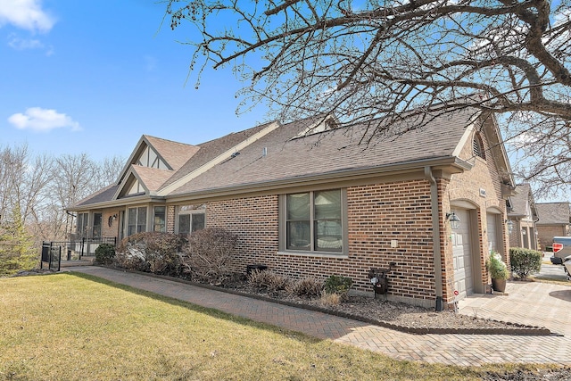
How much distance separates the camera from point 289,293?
8359 mm

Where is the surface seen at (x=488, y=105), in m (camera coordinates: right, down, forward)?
(3.03, -1.27, 4.85)

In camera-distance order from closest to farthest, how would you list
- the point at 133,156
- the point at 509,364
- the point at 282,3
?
1. the point at 282,3
2. the point at 509,364
3. the point at 133,156

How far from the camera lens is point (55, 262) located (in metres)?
14.0

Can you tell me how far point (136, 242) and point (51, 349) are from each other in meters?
8.79

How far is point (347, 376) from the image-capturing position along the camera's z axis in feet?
13.0

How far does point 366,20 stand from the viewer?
3.89 metres

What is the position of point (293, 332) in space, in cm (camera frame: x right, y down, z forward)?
(13, 244, 559)

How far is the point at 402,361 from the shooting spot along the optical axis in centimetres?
439

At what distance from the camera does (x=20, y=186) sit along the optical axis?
28125 millimetres

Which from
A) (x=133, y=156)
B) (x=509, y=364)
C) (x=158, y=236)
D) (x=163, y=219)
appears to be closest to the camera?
(x=509, y=364)

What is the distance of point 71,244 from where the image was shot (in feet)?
63.3

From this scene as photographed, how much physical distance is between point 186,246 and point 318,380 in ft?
28.6

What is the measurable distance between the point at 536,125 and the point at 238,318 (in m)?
6.36

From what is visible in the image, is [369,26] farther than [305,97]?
No

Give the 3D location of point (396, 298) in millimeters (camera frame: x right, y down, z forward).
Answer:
(2521, 2450, 7367)

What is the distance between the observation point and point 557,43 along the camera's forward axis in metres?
4.54

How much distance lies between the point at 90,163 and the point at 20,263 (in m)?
24.8

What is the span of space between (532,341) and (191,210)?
11608mm

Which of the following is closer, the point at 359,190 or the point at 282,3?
the point at 282,3

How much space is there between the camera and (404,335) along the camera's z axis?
220 inches

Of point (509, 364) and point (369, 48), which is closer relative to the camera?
point (369, 48)

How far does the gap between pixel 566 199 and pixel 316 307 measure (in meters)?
9.93
